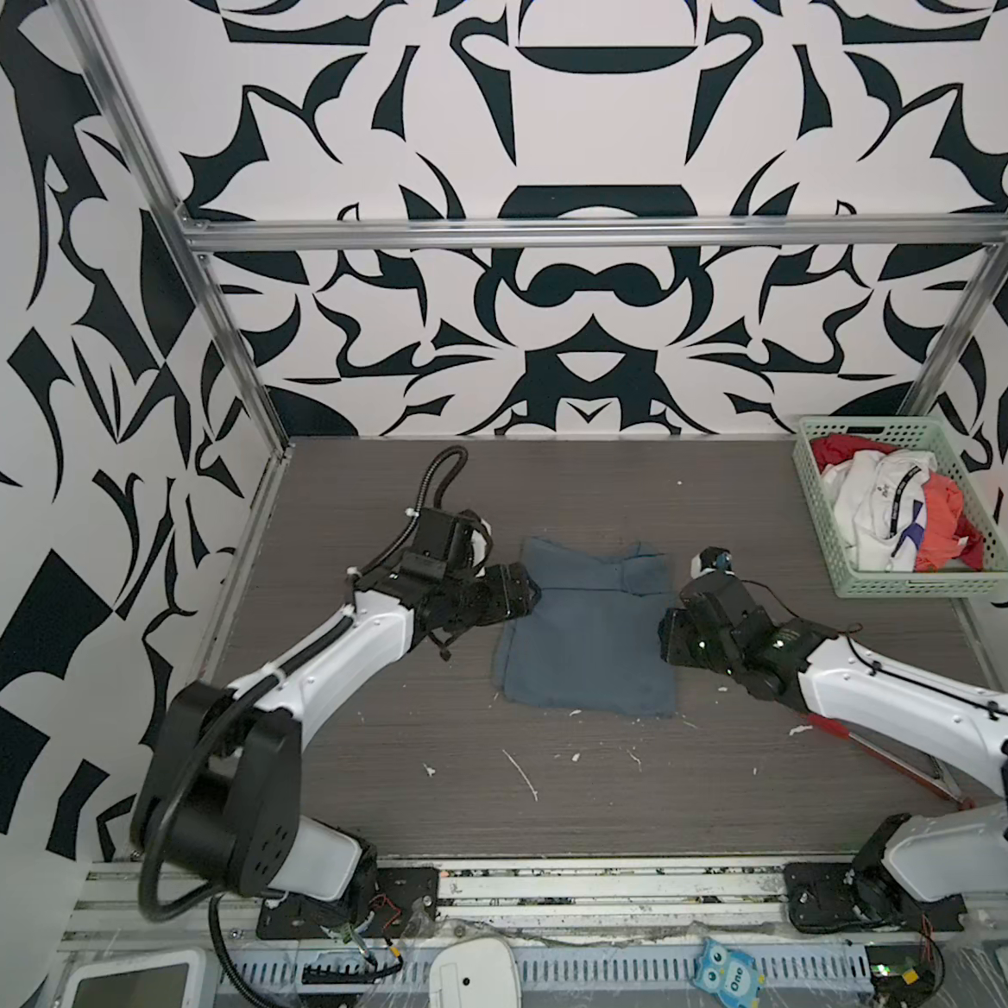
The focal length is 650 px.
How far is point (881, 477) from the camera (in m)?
1.062
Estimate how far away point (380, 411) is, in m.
1.237
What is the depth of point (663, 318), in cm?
108.7
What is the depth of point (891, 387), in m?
1.189
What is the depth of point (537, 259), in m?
1.010
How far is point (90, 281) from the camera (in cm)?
79.4
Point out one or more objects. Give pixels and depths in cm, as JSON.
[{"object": "red t shirt in basket", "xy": [950, 539], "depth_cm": 99.9}, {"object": "white tablet screen device", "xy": [126, 988], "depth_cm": 85.8}, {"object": "horizontal aluminium frame bar", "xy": [201, 234], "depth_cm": 94.6}]
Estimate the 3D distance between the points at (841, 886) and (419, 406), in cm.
96.6
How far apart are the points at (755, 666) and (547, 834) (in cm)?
36.2
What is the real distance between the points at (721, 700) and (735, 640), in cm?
28.5
